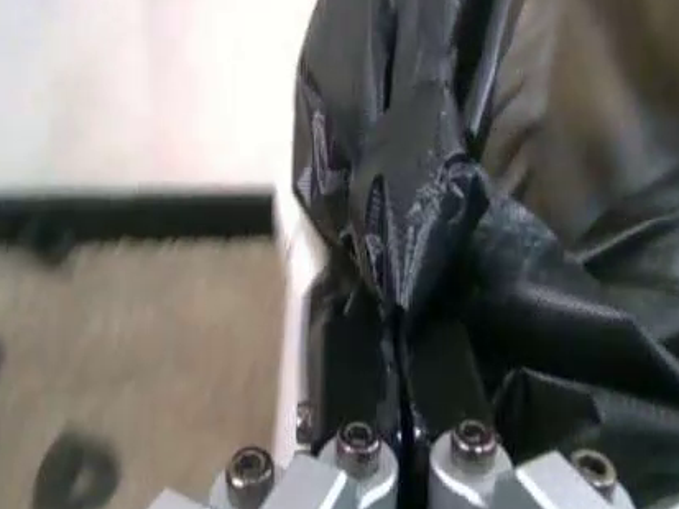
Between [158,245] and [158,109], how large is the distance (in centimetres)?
12.1

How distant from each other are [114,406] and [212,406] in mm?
87

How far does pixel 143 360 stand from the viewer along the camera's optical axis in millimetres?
500

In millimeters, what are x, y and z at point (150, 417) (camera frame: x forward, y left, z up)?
(468, 170, -111)

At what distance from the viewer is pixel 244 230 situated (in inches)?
24.38

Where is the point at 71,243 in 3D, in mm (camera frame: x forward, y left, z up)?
(550, 279, 8)

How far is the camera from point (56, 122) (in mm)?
497

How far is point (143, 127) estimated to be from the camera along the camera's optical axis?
1.724 ft

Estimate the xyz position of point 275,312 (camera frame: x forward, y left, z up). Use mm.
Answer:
(574, 69, -48)

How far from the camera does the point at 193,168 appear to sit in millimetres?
566

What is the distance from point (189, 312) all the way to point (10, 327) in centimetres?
16.3

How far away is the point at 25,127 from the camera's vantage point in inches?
19.32

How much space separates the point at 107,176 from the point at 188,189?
0.266 ft

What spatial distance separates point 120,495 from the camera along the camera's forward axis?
0.421 m

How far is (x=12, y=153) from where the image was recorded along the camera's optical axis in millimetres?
499

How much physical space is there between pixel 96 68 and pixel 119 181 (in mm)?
95

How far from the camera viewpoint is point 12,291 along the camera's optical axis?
1.672 ft

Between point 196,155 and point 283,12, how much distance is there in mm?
143
